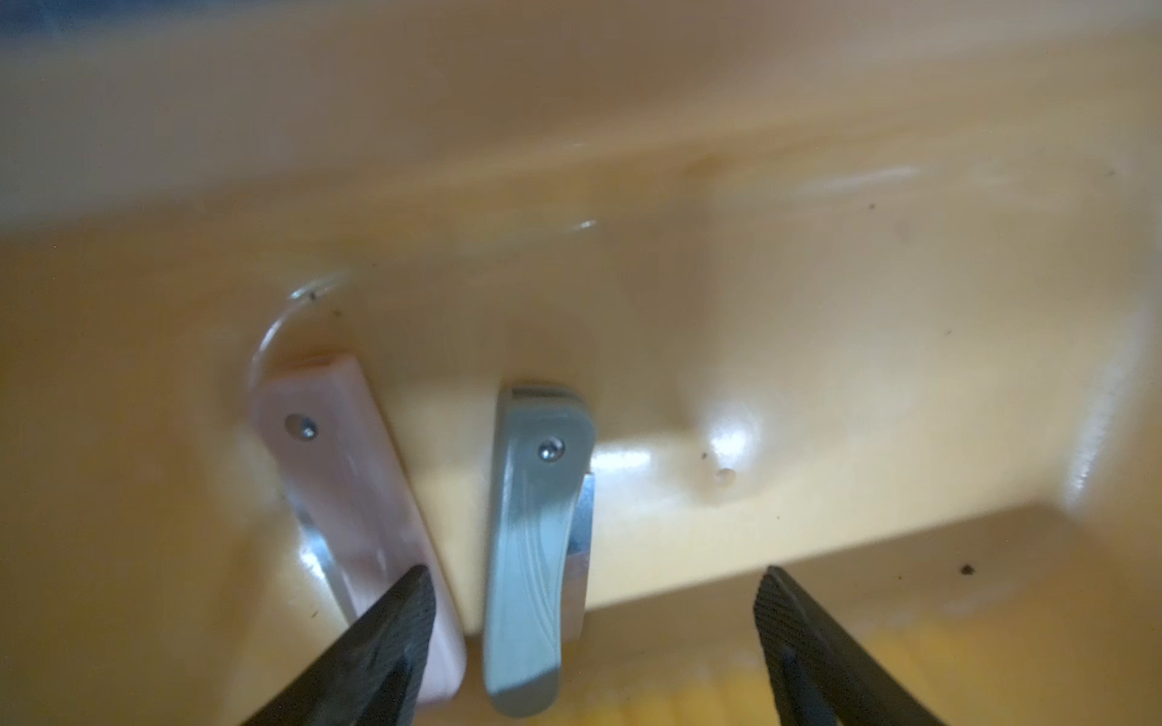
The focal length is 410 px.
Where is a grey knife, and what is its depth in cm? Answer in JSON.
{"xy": [531, 547], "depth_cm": 9.4}
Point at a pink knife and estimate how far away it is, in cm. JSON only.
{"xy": [353, 477], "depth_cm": 8.2}
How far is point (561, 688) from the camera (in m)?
0.122
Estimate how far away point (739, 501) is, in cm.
10.9
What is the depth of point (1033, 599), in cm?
12.4
